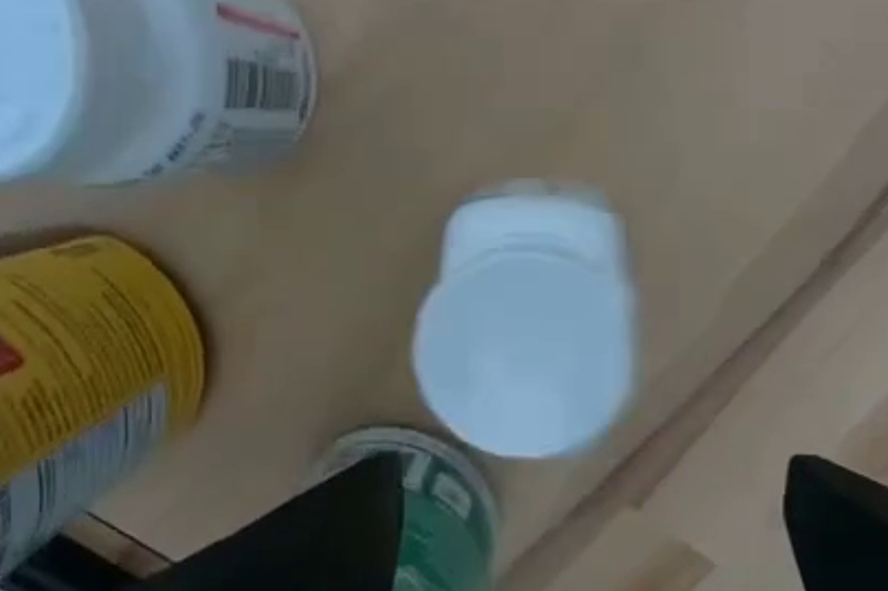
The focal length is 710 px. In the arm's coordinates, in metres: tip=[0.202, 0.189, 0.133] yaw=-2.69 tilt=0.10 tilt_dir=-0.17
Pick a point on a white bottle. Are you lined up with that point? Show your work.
White bottle: at (95, 75)
Going straight down, the gripper lands at: (608, 434)
Gap right in the image ≈ -0.081 m
Gap up in the image ≈ 0.063 m
Image right, in the arm's axes = (cos(yaw), sin(yaw)) = (cos(-2.69), sin(-2.69)) = (-0.900, -0.436)
Image up, in the arm's axes = (-sin(yaw), cos(yaw)) = (0.436, -0.900)
Move = gap right × image right + gap up × image up = -0.081 × (-0.900, -0.436) + 0.063 × (0.436, -0.900) = (0.100, -0.021) m
Goal = tip + move = (0.202, 0.189) + (0.100, -0.021) = (0.302, 0.168) m
Distance to move = √(0.100² + (-0.021)²) = 0.102 m
Lined up (within 0.02 m)? 0.102 ≥ 0.02, so no
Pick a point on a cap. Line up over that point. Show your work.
Cap: at (526, 321)
Going straight down, the gripper lands at: (608, 434)
Gap right in the image ≈ -0.015 m
Gap up in the image ≈ 0.022 m
Image right, in the arm's axes = (cos(yaw), sin(yaw)) = (cos(-2.69), sin(-2.69)) = (-0.900, -0.436)
Image up, in the arm's axes = (-sin(yaw), cos(yaw)) = (0.436, -0.900)
Move = gap right × image right + gap up × image up = -0.015 × (-0.900, -0.436) + 0.022 × (0.436, -0.900) = (0.023, -0.013) m
Goal = tip + move = (0.202, 0.189) + (0.023, -0.013) = (0.225, 0.176) m
Distance to move = √(0.023² + (-0.013)²) = 0.026 m
Lined up before the move (within 0.02 m)? 0.026 ≥ 0.02, so no
